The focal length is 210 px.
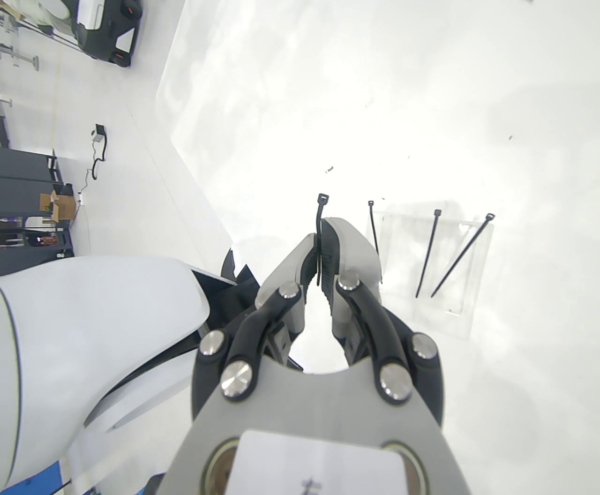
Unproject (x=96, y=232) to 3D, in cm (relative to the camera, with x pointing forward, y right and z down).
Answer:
(276.7, -293.6, 0.9)

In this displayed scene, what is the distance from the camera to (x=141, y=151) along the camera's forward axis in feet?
6.809

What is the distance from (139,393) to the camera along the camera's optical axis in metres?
0.277

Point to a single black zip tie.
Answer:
(320,213)

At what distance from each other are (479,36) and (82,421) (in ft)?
1.812

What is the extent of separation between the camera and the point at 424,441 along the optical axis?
0.048 meters

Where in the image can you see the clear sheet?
(451, 301)

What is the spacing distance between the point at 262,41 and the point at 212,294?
650mm

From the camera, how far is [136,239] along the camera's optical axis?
2218mm

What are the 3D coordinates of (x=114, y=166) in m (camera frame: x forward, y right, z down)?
(2.418, -2.354, -0.757)

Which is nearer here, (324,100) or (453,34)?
(453,34)

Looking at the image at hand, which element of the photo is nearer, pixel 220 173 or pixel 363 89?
pixel 363 89

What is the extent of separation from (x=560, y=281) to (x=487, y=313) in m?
0.055

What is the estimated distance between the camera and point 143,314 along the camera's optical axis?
297mm

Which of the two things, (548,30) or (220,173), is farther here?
(220,173)

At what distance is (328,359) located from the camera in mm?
272

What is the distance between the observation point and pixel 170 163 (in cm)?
181.4

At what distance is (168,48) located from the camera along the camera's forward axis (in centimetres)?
168.1

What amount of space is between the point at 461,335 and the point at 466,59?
0.248 meters
